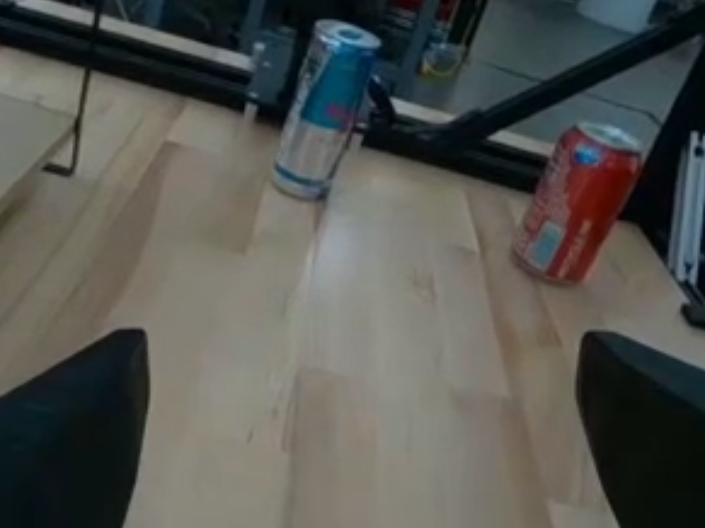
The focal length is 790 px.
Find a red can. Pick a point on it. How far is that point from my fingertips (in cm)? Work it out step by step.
Where the fingertips would meet: pixel (381, 375), depth ≈ 11.0 cm
Red can: pixel (597, 158), depth ≈ 58.1 cm
Forward = object depth - fingertip depth = 58.1 - 11.0 = 47.1 cm
Right of the fingertips ≈ 20.4 cm
Down from the fingertips ≈ -7.8 cm
Distance = √(forward² + right² + down²) = √(47.1² + 20.4² + (-7.8)²) = 51.9 cm
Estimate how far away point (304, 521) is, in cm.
35.5
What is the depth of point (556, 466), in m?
0.439
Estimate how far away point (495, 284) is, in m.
0.610
